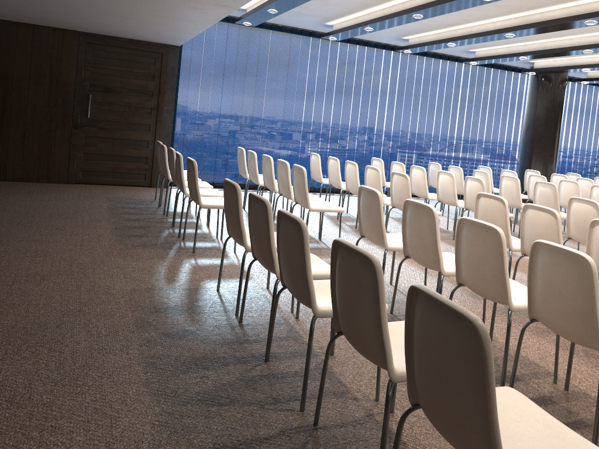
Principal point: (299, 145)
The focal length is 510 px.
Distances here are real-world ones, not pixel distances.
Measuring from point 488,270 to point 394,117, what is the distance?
7995mm

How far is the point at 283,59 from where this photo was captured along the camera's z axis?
9734mm

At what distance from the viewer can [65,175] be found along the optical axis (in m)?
8.24

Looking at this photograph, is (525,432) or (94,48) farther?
(94,48)

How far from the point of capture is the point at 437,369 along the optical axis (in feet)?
4.78

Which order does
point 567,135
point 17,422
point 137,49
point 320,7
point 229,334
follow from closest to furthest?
point 17,422
point 229,334
point 320,7
point 137,49
point 567,135

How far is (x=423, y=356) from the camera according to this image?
1522 millimetres

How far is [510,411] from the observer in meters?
1.72

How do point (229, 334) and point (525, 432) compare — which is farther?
point (229, 334)

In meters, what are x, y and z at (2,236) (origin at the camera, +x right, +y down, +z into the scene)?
(-2.82, 0.86, 4.86)

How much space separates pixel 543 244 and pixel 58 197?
637cm

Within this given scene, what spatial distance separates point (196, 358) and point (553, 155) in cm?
1055

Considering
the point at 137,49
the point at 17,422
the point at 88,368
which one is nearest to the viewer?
the point at 17,422

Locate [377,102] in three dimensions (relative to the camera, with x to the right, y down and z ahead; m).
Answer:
(1.60, -0.90, 10.59)

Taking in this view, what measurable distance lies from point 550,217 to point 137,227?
13.8 ft

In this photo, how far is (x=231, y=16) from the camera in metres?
9.36

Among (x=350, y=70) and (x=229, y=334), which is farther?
(x=350, y=70)

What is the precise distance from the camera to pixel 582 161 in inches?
509

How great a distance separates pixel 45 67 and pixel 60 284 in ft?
17.4

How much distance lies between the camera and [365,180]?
6802 mm

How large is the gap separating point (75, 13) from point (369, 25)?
4095 millimetres

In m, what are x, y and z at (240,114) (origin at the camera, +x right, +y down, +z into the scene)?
(-1.09, -0.58, 9.52)

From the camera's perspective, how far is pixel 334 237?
20.6 feet
